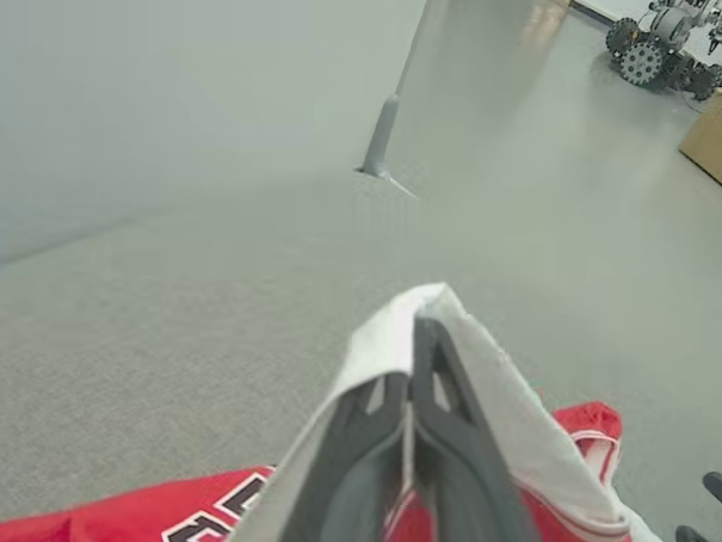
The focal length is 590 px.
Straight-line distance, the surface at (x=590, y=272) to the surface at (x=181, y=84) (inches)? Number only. 44.5
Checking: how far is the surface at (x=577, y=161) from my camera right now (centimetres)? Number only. 207.4
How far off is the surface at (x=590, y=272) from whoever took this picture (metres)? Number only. 1.508
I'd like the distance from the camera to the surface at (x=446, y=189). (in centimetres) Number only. 165.4
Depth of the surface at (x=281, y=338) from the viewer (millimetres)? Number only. 405
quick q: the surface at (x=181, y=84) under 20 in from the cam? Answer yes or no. no
